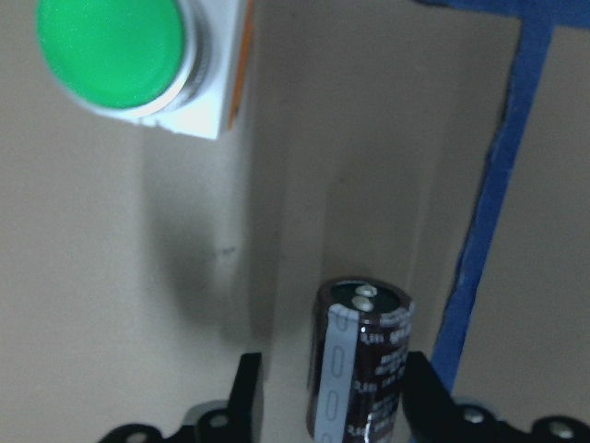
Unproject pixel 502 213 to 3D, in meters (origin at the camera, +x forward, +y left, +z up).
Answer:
(0.142, -0.068, 0.002)

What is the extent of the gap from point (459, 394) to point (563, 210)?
0.255 ft

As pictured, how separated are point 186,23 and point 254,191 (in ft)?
0.245

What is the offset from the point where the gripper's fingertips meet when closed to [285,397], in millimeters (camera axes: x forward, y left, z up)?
(4, 17, -10)

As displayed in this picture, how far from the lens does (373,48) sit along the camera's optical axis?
12.7 cm

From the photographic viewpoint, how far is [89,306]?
155 mm

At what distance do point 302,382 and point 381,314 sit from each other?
0.059 metres

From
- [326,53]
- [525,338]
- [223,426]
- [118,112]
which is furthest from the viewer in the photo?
[525,338]

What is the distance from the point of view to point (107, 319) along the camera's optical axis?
156mm

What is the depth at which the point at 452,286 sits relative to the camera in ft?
0.491

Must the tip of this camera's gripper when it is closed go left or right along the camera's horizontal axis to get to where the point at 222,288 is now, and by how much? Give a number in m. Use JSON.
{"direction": "left", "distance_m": 0.039}

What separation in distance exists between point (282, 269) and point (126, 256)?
0.179 ft

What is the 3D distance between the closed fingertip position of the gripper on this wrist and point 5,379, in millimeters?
126

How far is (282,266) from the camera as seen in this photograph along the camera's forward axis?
0.149 m

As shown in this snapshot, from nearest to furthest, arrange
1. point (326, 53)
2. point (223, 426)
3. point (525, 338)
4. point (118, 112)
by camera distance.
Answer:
point (118, 112), point (223, 426), point (326, 53), point (525, 338)

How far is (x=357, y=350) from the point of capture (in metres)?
0.121

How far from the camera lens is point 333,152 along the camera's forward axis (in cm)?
13.7

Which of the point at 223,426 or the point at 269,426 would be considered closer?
the point at 223,426

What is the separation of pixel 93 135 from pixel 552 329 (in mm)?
172

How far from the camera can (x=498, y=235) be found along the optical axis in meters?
0.144

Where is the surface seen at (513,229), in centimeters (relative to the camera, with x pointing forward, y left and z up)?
(14.3, -7.2, -0.3)

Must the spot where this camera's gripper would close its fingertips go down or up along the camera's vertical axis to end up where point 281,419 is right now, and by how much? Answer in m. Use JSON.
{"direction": "down", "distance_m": 0.020}

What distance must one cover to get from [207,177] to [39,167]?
0.182 ft

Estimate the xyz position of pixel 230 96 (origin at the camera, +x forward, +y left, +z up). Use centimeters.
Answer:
(10.5, 1.7, 3.1)

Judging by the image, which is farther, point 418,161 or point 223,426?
point 418,161

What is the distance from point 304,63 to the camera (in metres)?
0.129
